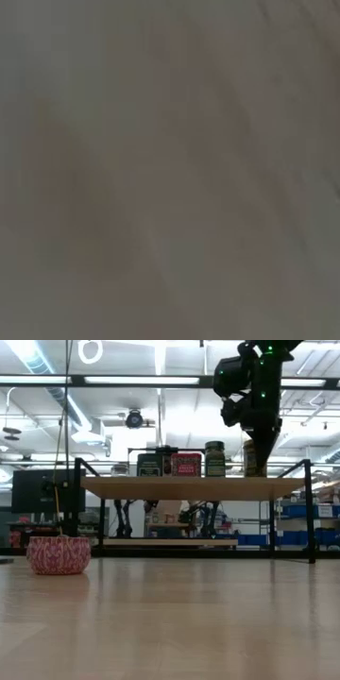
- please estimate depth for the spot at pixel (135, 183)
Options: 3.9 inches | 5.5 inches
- 5.5 inches
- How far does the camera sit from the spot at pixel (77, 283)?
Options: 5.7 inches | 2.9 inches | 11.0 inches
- 5.7 inches
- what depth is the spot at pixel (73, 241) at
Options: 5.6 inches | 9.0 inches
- 5.6 inches
